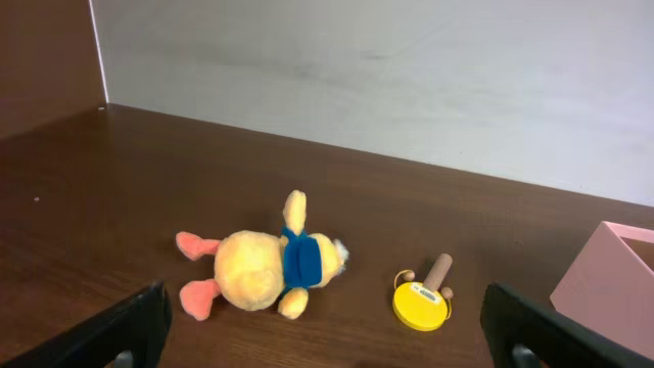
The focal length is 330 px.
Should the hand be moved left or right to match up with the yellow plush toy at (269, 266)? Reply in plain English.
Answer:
To line up with the yellow plush toy at (269, 266), the gripper must shift left.
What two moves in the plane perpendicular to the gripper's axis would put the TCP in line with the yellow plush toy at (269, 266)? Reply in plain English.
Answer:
In the gripper's own frame, pointing the fingers straight at the yellow plush toy at (269, 266) calls for a shift of 0.048 m left and 0.107 m down.
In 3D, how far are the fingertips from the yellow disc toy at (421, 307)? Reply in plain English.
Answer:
Measured from the fingertips, the yellow disc toy at (421, 307) is 0.246 m away.
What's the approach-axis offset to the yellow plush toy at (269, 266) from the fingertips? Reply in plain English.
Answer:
The gripper's remaining advance to be level with the yellow plush toy at (269, 266) is 0.143 m.
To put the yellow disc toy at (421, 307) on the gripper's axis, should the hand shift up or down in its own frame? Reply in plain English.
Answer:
For pointing at the yellow disc toy at (421, 307), the required vertical shift in the gripper frame is down.
